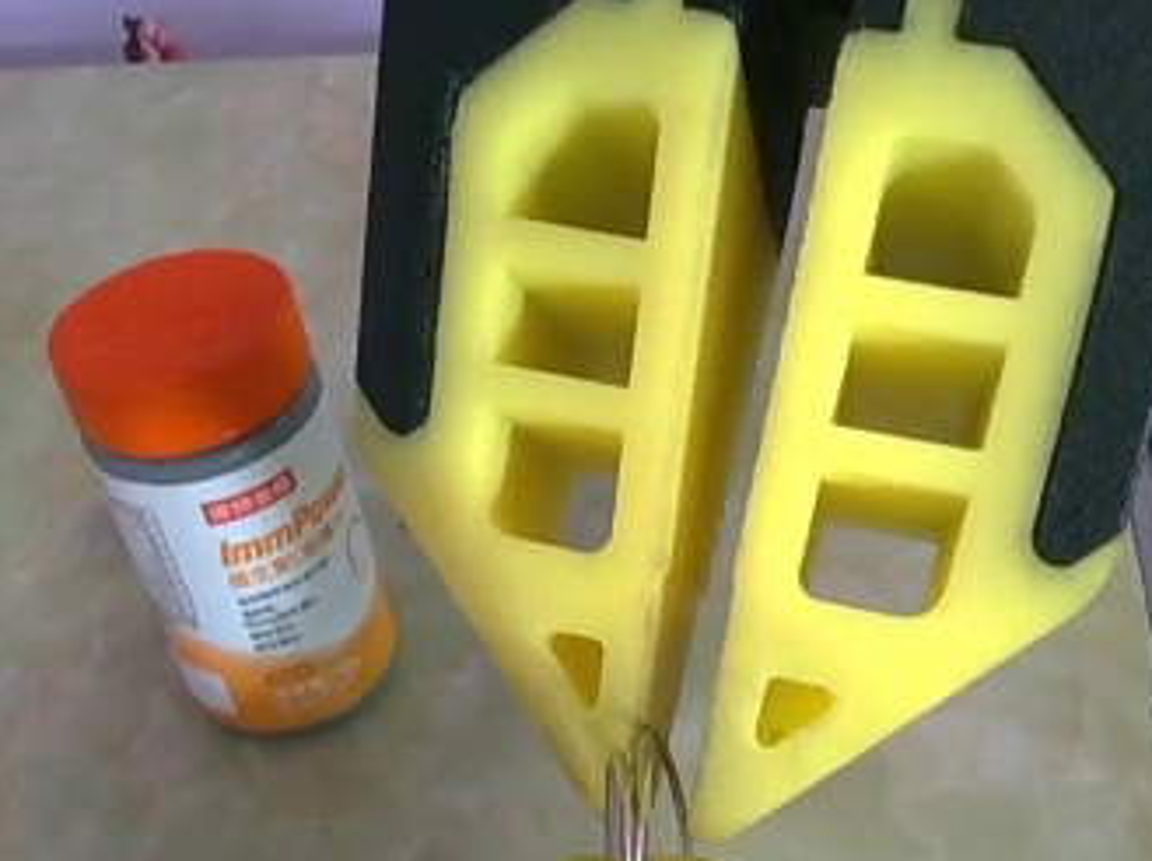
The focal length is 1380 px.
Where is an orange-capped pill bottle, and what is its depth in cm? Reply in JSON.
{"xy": [180, 362], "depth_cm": 27.3}
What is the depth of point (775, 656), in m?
0.101
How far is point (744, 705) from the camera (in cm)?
10.2
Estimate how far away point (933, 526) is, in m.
0.101
